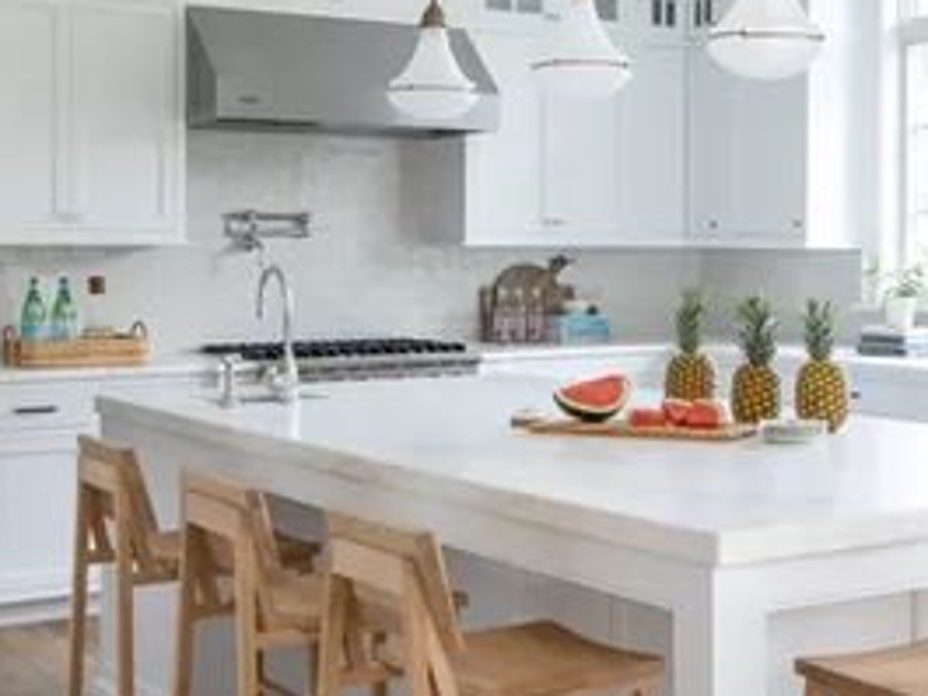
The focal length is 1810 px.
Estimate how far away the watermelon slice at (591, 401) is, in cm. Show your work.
Edges: (555, 406), (630, 388)
Actual size ≈ 16.9 cm
Apparent size = √((630 - 555)² + (406 - 388)²) = 77 px
Depth = focal length × actual size / apparent size = 1810 × 16.9 / 77 = 397.3 cm
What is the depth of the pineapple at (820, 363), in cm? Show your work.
Edges: (826, 301), (826, 430)
Actual size ≈ 27.7 cm
Apparent size = 430 - 301 = 129 px
Depth = focal length × actual size / apparent size = 1810 × 27.7 / 129 = 388.7 cm
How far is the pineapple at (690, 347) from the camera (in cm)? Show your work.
Edges: (690, 290), (689, 402)
Actual size ≈ 25.2 cm
Apparent size = √((690 - 689)² + (402 - 290)²) = 112 px
Depth = focal length × actual size / apparent size = 1810 × 25.2 / 112 = 407.2 cm
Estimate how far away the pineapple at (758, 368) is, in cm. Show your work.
Edges: (754, 294), (754, 426)
Actual size ≈ 28.9 cm
Apparent size = 426 - 294 = 132 px
Depth = focal length × actual size / apparent size = 1810 × 28.9 / 132 = 396.3 cm
